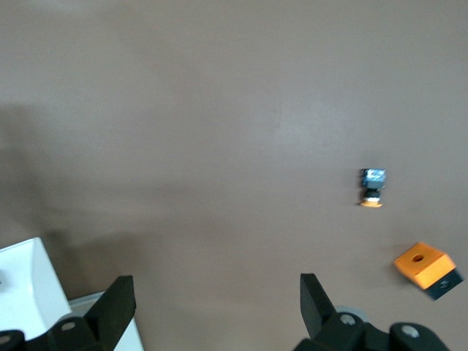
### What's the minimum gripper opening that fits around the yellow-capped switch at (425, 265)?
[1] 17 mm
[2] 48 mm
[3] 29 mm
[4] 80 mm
[4] 80 mm

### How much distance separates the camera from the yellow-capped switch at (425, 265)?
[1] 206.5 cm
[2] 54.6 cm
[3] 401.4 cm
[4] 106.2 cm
[2] 54.6 cm

